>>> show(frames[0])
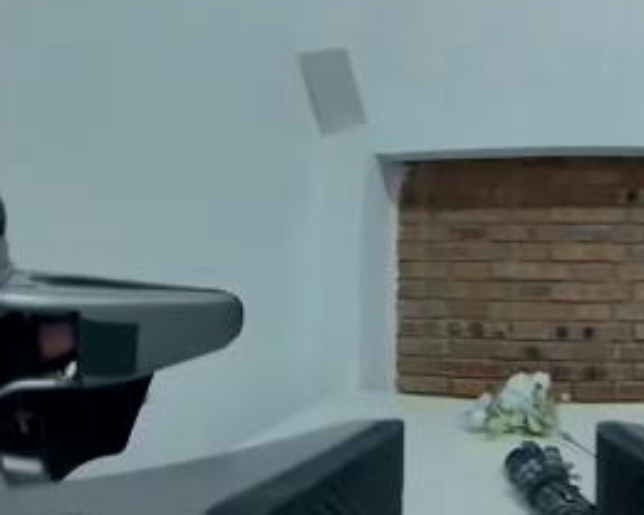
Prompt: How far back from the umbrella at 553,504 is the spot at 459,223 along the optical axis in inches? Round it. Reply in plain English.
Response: In this image, the spot at 459,223 is behind the umbrella at 553,504 by roughly 30 in.

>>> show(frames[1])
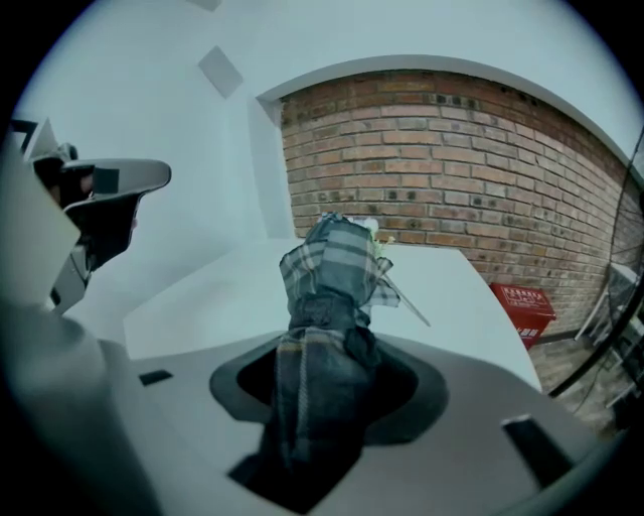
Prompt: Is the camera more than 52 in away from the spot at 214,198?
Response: nope

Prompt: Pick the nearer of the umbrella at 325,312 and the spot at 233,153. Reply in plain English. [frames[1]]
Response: Between the umbrella at 325,312 and the spot at 233,153, the one more in the foreground is the umbrella at 325,312.

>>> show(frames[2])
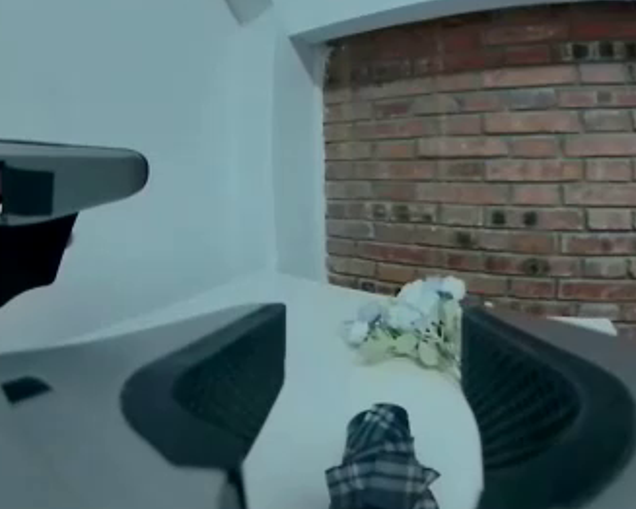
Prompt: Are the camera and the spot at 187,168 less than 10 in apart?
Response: nope

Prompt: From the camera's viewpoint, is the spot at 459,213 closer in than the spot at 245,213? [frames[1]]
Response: yep

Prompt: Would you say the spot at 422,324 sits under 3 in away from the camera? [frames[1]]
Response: nope

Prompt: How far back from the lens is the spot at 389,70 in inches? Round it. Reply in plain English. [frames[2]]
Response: The spot at 389,70 sits 27 in from the camera.

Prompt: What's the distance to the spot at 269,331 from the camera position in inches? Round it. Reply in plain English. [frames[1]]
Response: The distance from the camera to the spot at 269,331 comes out to 8 in.

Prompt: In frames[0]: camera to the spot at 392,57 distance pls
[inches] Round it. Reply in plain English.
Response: From where the picture was taken, the spot at 392,57 is about 42 in away.

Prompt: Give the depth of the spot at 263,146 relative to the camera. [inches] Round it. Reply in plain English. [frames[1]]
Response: The range from the camera to the spot at 263,146 is 22 in.

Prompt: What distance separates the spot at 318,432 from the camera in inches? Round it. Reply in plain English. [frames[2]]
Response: In camera coordinates, the spot at 318,432 has a depth of 13 in.

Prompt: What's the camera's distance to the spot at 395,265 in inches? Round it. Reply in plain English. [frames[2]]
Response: The distance from the camera to the spot at 395,265 comes out to 32 in.

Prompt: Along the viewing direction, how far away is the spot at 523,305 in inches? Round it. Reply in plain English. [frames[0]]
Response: Along the camera's viewing axis, the spot at 523,305 is 37 in out.

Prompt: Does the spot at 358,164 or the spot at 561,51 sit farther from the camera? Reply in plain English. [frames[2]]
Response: Measured from the camera, the farther of the spot at 358,164 and the spot at 561,51 is the spot at 358,164.

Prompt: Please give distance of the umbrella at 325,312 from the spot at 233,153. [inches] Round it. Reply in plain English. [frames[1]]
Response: The direct distance between the umbrella at 325,312 and the spot at 233,153 works out to 31 in.

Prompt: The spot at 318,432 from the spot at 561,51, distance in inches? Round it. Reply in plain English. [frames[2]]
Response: The direct distance between the spot at 318,432 and the spot at 561,51 works out to 34 in.

